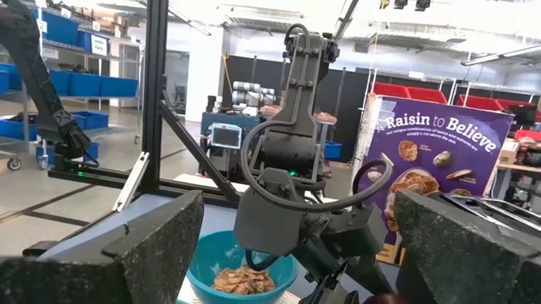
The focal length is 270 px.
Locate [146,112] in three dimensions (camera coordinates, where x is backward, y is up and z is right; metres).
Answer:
(-0.636, 0.095, -0.293)

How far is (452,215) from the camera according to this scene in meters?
0.079

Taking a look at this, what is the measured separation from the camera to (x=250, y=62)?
4.698 meters

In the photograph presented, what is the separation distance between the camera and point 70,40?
294.7cm

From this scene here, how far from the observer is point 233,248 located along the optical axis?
16.37 inches

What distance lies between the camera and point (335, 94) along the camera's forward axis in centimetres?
405.4

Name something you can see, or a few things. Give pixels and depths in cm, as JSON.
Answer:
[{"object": "cereal box", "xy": [435, 160], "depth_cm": 44.8}, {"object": "bowl", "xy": [241, 270], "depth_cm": 38.0}]

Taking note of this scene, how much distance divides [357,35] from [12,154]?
493.0cm

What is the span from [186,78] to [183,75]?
0.072 m

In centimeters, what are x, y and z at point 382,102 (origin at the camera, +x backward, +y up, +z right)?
(-44.9, 8.4, 18.3)

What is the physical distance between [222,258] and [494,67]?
561.0cm

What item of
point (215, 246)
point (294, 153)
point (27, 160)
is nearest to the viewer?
point (294, 153)

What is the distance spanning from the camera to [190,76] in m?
4.891

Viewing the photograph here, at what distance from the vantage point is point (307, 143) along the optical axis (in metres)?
0.321

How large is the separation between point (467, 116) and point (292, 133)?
290 millimetres

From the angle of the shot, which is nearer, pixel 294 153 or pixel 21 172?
pixel 294 153

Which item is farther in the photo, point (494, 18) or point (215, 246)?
point (494, 18)

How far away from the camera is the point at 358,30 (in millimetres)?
4499
